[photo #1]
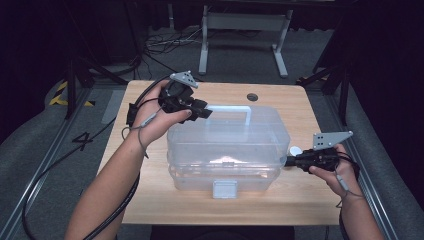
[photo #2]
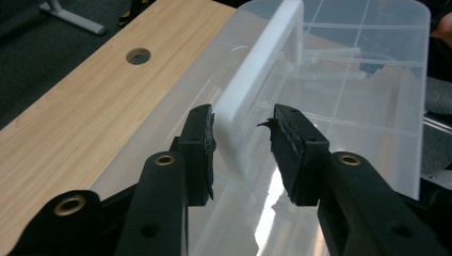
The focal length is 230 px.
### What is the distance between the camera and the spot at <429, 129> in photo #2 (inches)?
46.2

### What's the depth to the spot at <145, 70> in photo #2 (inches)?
17.8

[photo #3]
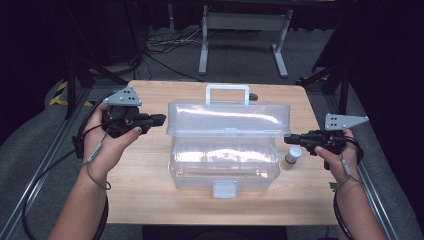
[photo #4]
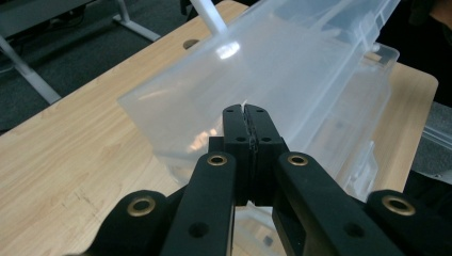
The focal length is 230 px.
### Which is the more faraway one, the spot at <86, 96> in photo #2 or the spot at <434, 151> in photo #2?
spot at <434, 151> in photo #2

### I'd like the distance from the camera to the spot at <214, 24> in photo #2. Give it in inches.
21.1

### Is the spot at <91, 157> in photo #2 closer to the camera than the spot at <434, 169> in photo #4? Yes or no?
yes

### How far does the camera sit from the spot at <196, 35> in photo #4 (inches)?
23.7

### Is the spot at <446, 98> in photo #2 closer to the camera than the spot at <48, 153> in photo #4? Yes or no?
no

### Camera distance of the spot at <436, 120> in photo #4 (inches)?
48.4

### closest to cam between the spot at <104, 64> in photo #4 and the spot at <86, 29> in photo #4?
spot at <104, 64> in photo #4

